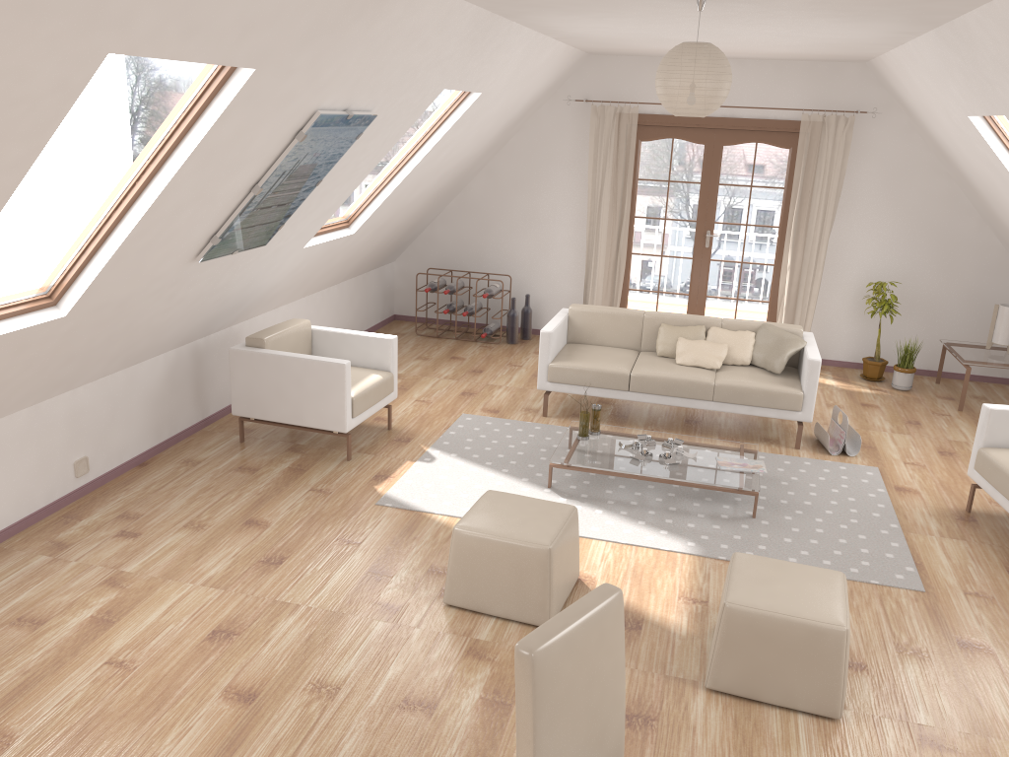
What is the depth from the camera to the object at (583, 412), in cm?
531.6
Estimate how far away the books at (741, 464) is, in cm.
506.0
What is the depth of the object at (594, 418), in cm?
543.1
